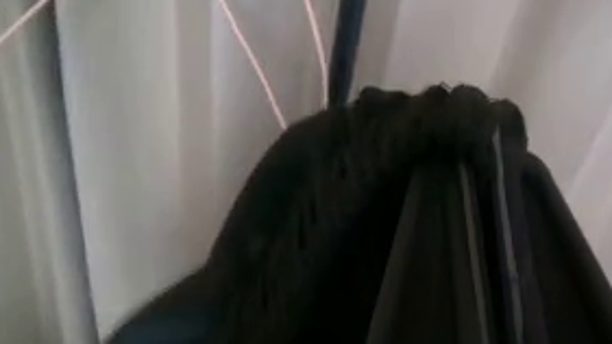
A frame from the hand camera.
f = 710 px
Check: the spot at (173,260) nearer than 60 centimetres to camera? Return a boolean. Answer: false
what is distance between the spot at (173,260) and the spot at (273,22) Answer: 50.8 centimetres
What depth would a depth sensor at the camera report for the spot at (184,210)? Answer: 110.2 centimetres
